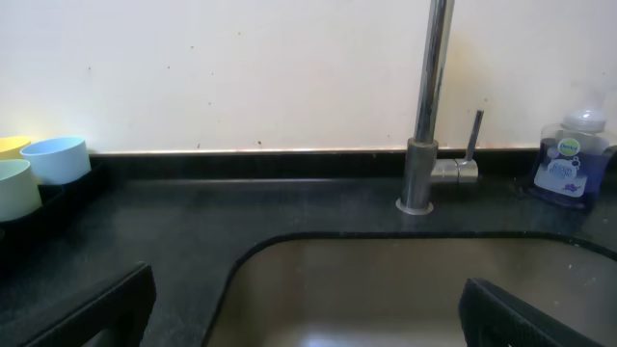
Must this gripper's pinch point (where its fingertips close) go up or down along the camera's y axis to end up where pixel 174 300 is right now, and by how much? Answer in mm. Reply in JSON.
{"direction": "down", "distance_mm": 86}

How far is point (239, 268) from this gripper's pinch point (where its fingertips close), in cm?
26.5

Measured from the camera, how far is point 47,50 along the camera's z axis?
0.456 metres

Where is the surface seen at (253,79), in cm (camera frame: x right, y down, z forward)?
(-7.9, -14.2, 46.1)

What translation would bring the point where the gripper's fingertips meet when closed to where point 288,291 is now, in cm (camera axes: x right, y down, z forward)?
(-2.3, 11.0, 29.9)

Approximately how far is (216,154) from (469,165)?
0.365 meters

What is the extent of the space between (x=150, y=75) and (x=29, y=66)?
0.182 m

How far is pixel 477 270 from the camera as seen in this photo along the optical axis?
1.290ft

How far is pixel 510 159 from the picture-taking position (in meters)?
0.476

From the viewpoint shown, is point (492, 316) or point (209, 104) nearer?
point (492, 316)

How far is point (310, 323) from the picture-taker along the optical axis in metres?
0.417

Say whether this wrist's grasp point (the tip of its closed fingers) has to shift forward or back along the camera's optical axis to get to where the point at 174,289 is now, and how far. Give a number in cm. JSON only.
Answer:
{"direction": "forward", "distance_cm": 22.0}

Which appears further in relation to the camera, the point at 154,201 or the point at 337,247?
the point at 154,201

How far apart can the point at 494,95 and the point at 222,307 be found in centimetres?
45.4

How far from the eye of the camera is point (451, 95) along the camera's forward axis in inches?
18.00

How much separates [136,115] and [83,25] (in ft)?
0.445

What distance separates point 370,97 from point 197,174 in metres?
0.301

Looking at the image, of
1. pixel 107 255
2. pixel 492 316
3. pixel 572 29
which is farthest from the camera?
pixel 572 29

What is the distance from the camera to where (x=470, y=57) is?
0.434m

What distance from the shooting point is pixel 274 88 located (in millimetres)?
465

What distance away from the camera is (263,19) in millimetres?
427

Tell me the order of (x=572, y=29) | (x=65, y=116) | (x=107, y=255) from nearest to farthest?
(x=107, y=255) < (x=572, y=29) < (x=65, y=116)

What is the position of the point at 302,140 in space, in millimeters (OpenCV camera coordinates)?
(-7, -57, 497)

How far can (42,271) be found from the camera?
34.9cm

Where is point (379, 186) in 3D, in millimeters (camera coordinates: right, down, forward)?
(111, 15, 483)

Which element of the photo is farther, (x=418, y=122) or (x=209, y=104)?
(x=209, y=104)

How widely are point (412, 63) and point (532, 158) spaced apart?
0.236 meters
